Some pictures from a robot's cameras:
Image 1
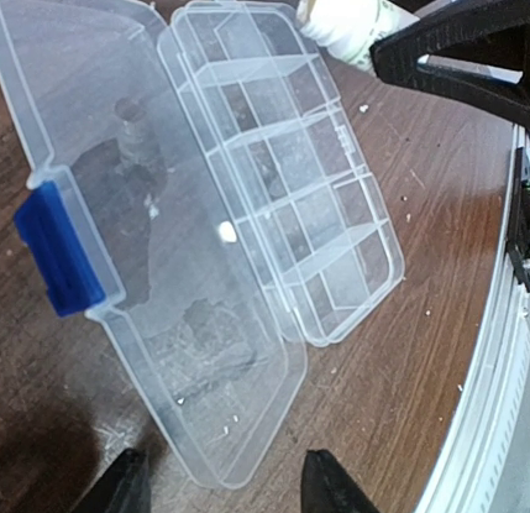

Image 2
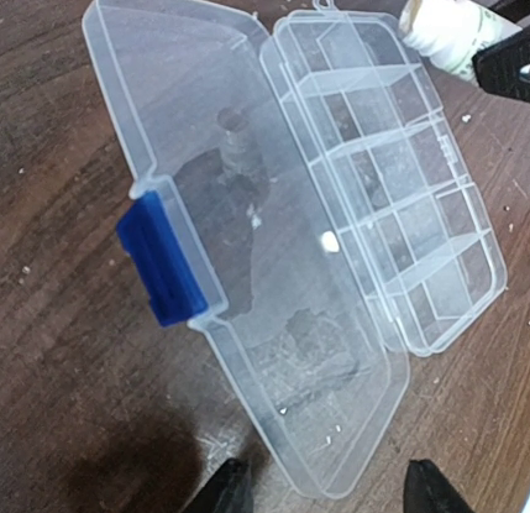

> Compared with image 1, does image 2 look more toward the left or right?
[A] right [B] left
[B]
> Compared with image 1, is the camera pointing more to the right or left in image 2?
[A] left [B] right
[A]
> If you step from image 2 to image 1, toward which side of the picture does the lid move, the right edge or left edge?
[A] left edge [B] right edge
[A]
